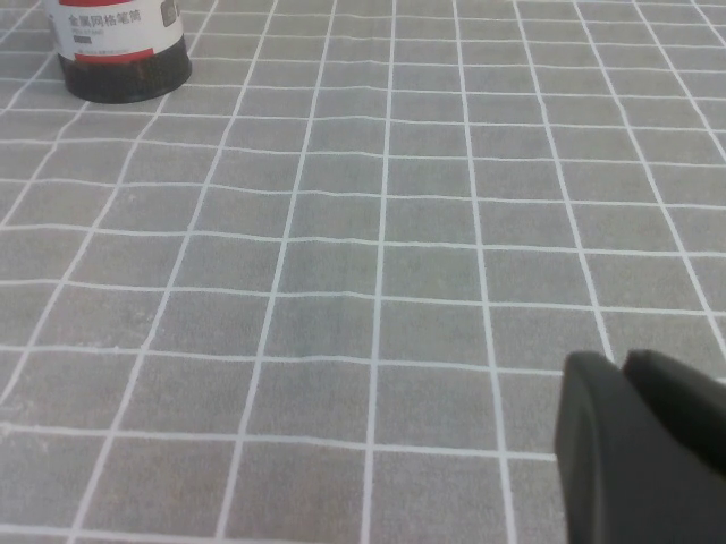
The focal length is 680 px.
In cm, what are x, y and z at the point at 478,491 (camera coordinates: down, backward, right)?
(7.4, -24.1, 4.3)

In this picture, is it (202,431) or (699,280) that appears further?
(699,280)

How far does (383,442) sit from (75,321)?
14.8cm

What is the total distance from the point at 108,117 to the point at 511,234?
260 millimetres

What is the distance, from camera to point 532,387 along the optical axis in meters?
0.274

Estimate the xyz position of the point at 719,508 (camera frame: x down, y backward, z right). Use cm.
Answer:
(2.5, -7.6, 4.0)

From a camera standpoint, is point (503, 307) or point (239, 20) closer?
point (503, 307)

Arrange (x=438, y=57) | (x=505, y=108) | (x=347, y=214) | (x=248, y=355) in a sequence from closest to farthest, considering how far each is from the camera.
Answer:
1. (x=248, y=355)
2. (x=347, y=214)
3. (x=505, y=108)
4. (x=438, y=57)

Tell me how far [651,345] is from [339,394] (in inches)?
5.25

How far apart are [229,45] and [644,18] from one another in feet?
1.051

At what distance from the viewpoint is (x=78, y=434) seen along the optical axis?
259mm

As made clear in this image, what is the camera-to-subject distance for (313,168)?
38.9 centimetres

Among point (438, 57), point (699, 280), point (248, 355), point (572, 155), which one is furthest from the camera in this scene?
point (438, 57)

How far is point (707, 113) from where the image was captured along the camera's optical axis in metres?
0.431

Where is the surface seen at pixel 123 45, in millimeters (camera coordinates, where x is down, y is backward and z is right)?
(-144, -426, -142)

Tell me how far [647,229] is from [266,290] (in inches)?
7.58

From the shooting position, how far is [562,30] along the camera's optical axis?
0.522 meters

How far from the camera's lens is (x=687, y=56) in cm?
49.1

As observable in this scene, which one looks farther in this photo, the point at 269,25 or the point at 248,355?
the point at 269,25

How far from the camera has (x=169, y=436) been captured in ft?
0.847

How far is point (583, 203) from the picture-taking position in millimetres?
363

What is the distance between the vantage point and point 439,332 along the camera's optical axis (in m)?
0.296

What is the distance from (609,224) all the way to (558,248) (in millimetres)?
35
